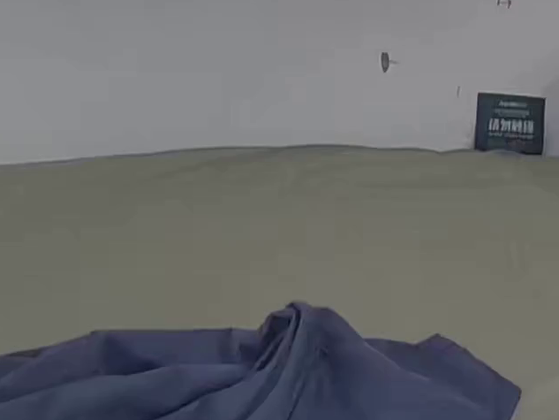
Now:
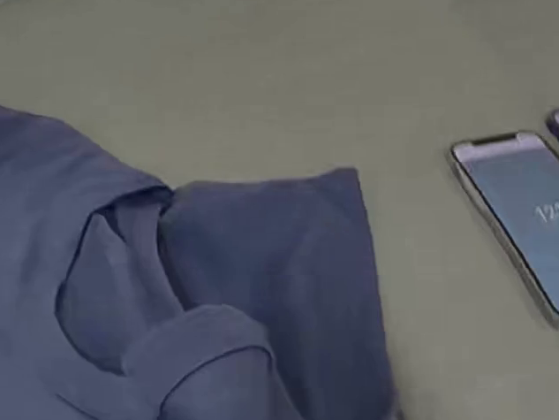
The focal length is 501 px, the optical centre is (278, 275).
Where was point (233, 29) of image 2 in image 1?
[500, 303]
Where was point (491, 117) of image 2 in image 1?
out of view
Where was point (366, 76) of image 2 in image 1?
out of view
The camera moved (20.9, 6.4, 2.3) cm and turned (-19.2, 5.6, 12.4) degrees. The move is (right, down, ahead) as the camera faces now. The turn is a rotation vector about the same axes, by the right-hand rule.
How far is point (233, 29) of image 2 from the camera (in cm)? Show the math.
In image 1: (500, 303)
Lens distortion: too large to triangulate
Depth ≈ 45.7 cm
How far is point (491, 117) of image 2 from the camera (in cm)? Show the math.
In image 1: out of view, so can't triangulate
Depth ≈ 32.4 cm
